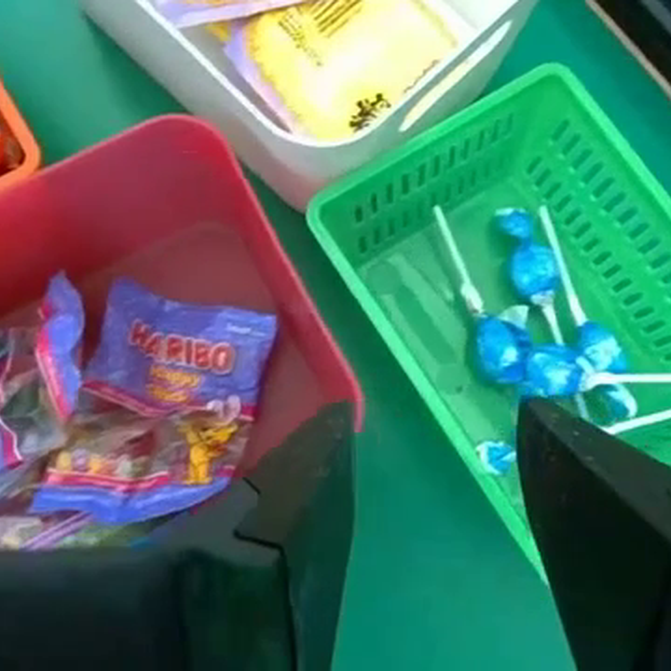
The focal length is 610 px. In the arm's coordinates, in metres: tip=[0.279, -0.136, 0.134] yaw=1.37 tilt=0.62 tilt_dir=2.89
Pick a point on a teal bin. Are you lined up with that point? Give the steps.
Teal bin: at (532, 150)
Spot straight below the gripper: (388, 468)
Offset right in the picture ≈ 0.059 m
Offset up in the picture ≈ 0.127 m
Picture right, in the arm's axes = (cos(yaw), sin(yaw)) = (cos(1.37), sin(1.37)) = (0.199, 0.980)
Picture up, in the arm's axes = (-sin(yaw), cos(yaw)) = (-0.980, 0.199)
Move = offset right × picture right + offset up × picture up = 0.059 × (0.199, 0.980) + 0.127 × (-0.980, 0.199) = (-0.113, 0.083) m
Target = tip + move = (0.279, -0.136) + (-0.113, 0.083) = (0.166, -0.053) m
Distance to move = √((-0.113)² + 0.083²) = 0.140 m
Lined up (within 0.02 m)? 0.140 ≥ 0.02, so no
